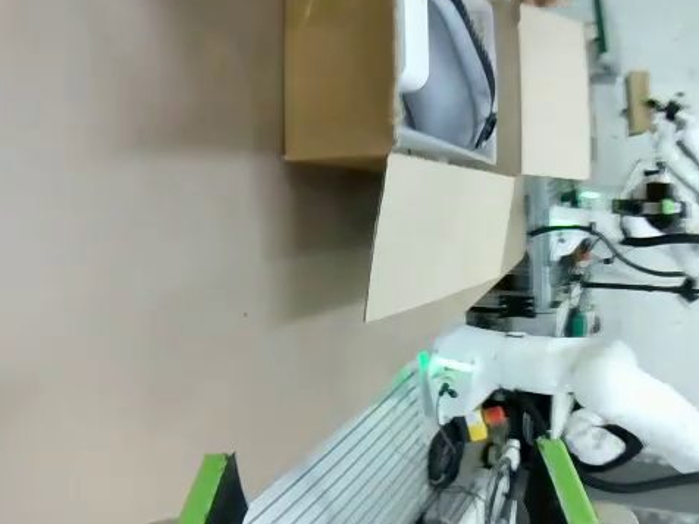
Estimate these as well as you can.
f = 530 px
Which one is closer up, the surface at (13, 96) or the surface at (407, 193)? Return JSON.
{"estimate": "surface at (13, 96)"}

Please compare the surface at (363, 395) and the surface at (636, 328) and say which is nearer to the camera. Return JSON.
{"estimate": "surface at (363, 395)"}

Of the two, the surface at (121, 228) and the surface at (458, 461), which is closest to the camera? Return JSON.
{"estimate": "surface at (121, 228)"}

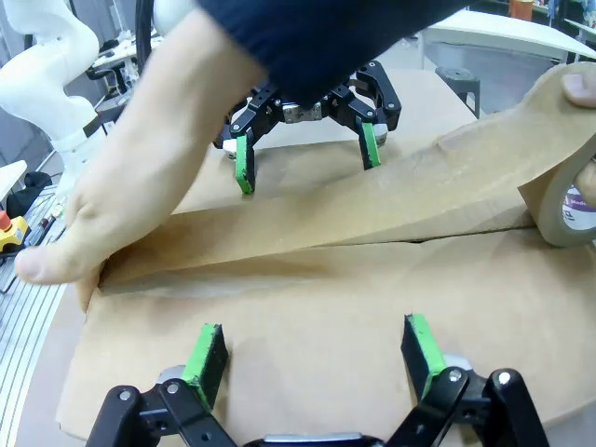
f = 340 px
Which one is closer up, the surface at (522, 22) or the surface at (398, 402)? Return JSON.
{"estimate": "surface at (398, 402)"}

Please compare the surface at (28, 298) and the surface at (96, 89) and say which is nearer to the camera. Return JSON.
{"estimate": "surface at (28, 298)"}

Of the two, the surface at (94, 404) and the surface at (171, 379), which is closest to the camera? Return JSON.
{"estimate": "surface at (171, 379)"}

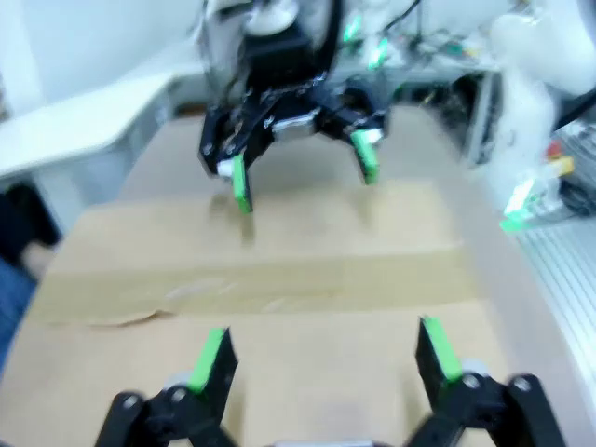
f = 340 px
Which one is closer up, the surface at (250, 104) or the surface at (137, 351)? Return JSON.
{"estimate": "surface at (137, 351)"}

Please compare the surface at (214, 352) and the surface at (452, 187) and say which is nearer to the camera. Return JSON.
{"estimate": "surface at (214, 352)"}

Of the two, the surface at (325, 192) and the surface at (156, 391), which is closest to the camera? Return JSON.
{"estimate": "surface at (156, 391)"}

